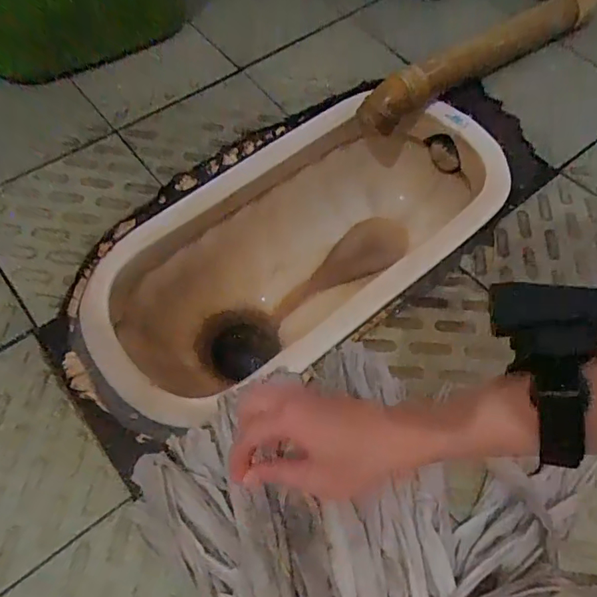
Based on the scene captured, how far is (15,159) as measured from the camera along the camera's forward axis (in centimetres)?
56.0

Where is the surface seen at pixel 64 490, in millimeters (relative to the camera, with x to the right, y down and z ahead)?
(-195, 161, 405)

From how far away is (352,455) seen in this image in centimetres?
29.5

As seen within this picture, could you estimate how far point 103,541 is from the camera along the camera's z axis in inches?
14.90

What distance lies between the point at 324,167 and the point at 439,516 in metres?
0.486

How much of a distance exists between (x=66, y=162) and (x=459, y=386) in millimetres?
506

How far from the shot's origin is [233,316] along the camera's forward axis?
0.683m

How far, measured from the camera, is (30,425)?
430mm

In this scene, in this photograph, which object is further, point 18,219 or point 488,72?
point 488,72

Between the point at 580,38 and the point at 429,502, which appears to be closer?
the point at 429,502

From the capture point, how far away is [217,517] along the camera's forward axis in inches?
14.59

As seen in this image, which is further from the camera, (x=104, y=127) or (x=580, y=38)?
(x=580, y=38)

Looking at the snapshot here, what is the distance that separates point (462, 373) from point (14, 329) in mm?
435

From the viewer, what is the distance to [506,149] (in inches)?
23.32

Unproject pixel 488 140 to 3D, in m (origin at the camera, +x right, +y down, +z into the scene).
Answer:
(0.235, -0.195, 0.600)

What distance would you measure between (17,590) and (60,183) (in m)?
0.413

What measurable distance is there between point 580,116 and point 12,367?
821 millimetres

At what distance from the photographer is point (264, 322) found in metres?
0.708

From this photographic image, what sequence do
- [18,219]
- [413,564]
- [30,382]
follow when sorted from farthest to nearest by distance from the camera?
[18,219]
[30,382]
[413,564]

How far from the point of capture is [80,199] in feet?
1.829

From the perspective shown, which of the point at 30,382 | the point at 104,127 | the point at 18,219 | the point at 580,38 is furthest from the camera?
the point at 580,38

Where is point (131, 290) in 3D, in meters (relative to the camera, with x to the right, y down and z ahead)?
(-0.192, -0.010, 0.557)

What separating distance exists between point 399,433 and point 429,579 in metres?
0.143
